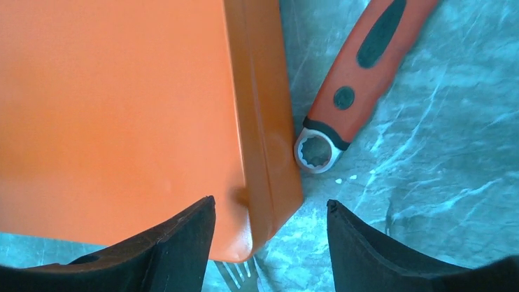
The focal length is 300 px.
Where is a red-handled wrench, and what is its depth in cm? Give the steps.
Pixel: (382, 36)
Edges: (333, 63), (384, 92)
Span in the image = √((384 - 333)² + (92 - 63)²) = 59 px
Real span ≈ 3.5 cm
Depth = focal length × real span / span in the image = 300 × 3.5 / 59 = 17.8 cm
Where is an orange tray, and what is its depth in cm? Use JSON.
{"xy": [136, 105], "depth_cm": 17.6}
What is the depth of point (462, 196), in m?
0.185
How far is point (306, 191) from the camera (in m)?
0.225
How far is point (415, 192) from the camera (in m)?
0.195
